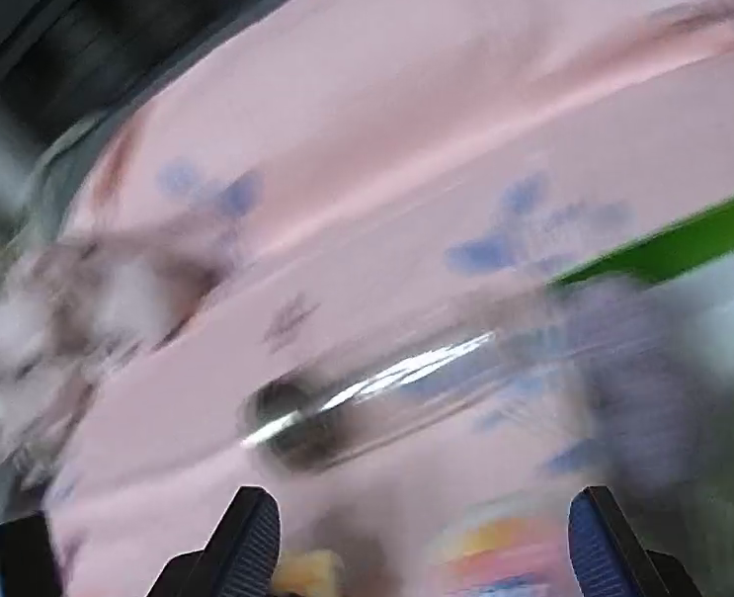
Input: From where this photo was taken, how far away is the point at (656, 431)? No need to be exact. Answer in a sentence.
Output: Looking through the camera, the point at (656, 431) is about 20 centimetres away.
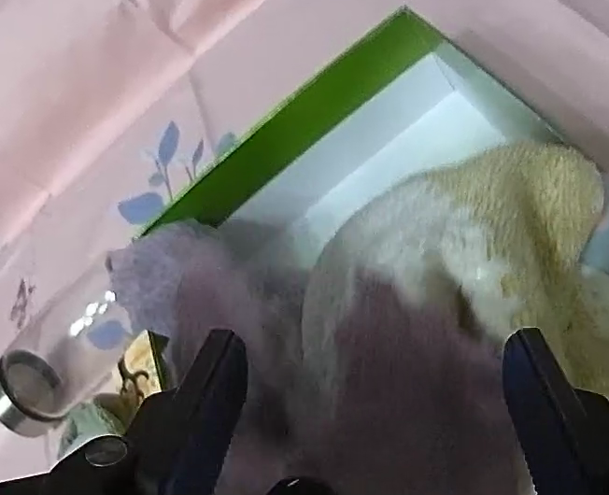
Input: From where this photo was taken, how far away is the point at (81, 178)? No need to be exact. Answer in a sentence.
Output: Looking through the camera, the point at (81, 178) is about 57 centimetres away.
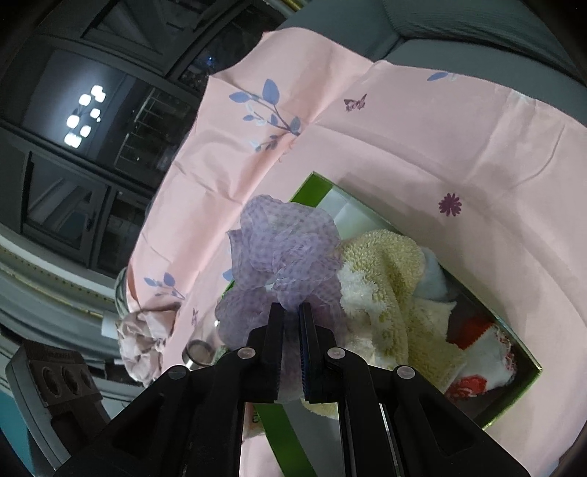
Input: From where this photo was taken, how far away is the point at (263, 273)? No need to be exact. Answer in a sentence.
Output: Looking through the camera, the point at (263, 273) is about 12 centimetres away.
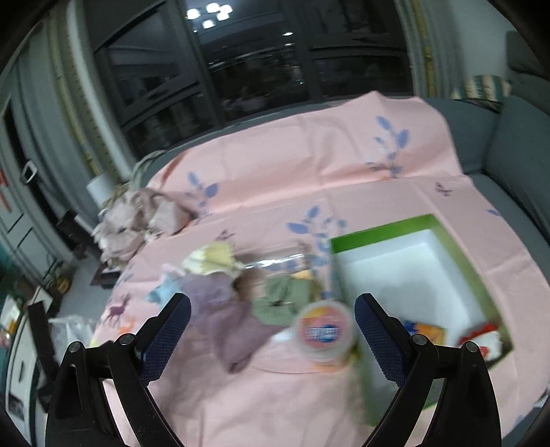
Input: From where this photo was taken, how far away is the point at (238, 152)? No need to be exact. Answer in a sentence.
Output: Looking through the camera, the point at (238, 152) is about 57 centimetres away.
